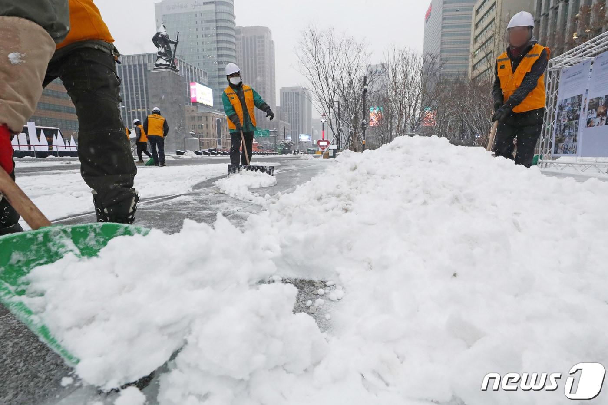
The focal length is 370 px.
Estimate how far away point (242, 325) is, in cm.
120.6
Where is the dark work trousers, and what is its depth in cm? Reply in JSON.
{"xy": [98, 121], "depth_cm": 180.8}
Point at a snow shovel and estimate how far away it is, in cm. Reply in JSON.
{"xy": [247, 165], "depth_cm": 429.2}
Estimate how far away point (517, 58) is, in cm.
328.1
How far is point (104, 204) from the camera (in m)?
1.806
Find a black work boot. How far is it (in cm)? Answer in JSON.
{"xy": [117, 209], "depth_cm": 182.0}
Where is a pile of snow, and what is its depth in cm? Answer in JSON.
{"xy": [245, 184], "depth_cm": 366.3}
